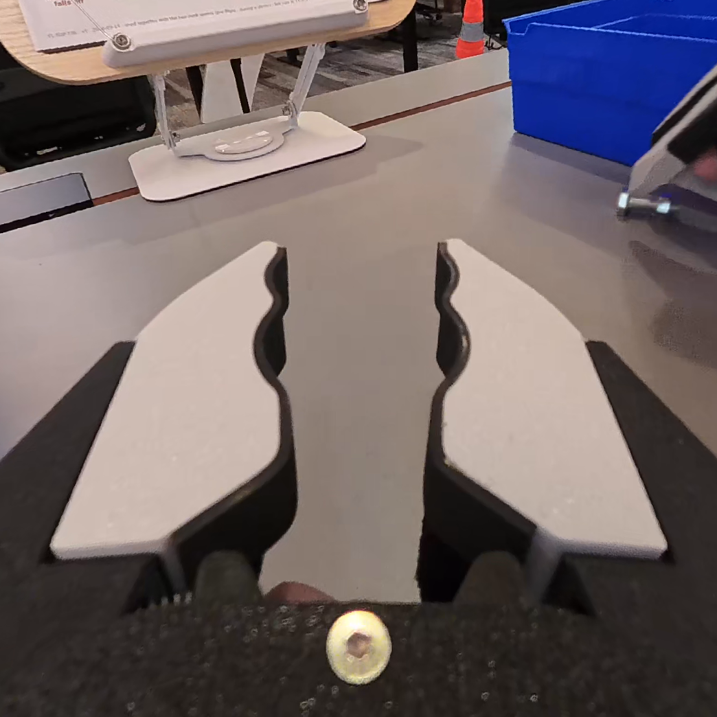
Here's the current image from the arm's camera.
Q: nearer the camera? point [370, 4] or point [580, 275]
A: Point [580, 275]
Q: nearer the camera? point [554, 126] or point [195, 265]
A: Point [195, 265]
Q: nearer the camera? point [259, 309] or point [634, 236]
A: Point [259, 309]
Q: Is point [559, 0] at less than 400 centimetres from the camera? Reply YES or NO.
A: YES
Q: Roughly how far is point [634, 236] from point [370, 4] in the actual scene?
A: Approximately 29.7 centimetres
